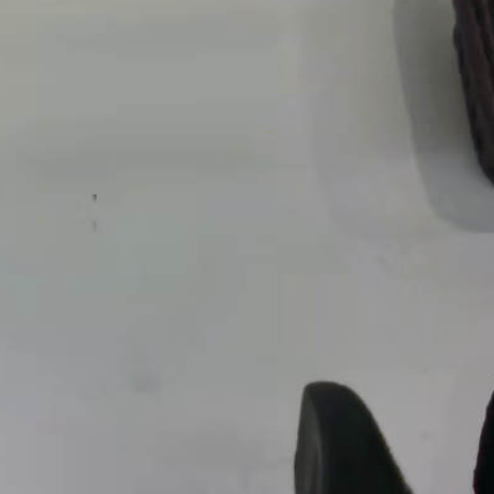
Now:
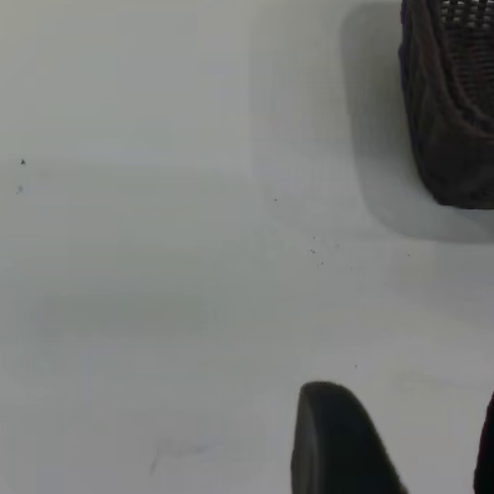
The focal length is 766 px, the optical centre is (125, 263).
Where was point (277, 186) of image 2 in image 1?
[340, 193]
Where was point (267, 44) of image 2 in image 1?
[319, 39]
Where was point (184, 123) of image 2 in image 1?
[244, 138]
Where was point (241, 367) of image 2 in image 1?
[319, 381]
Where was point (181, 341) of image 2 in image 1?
[261, 360]
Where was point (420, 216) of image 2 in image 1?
[483, 209]
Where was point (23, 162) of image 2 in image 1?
[98, 199]
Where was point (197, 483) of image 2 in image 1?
[288, 491]
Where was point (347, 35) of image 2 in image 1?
[400, 18]
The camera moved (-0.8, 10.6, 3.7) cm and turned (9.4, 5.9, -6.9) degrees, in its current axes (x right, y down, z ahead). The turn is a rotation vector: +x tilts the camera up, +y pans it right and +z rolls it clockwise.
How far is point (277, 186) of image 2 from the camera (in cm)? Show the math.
Match in image 1: (340, 193)
Lens distortion: small
Without the rotation = (340, 193) rotated by (-9.4, -5.9, 6.9) degrees = (256, 340)
Parallax in y = 340 − 186 = 154 px
Pixels from centre = 340 − 263 = 77 px
Depth = (focal length × move down − pixels from centre × move ahead) ÷ parallax = (766 × 10.6 − 77 × 3.7) ÷ 154 = (8119.6 − 284.9) ÷ 154 = 7834.7 ÷ 154 = 50.9 cm
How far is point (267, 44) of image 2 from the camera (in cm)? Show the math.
Match in image 1: (319, 39)
Lens distortion: small
Without the rotation = (319, 39) rotated by (-9.4, -5.9, 6.9) degrees = (249, 192)
Parallax in y = 192 − 44 = 148 px
Pixels from centre = 192 − 263 = -71 px
Depth = (focal length × move down − pixels from centre × move ahead) ÷ parallax = (766 × 10.6 − (-71) × 3.7) ÷ 148 = (8119.6 − (-262.7)) ÷ 148 = 8382.3 ÷ 148 = 56.6 cm
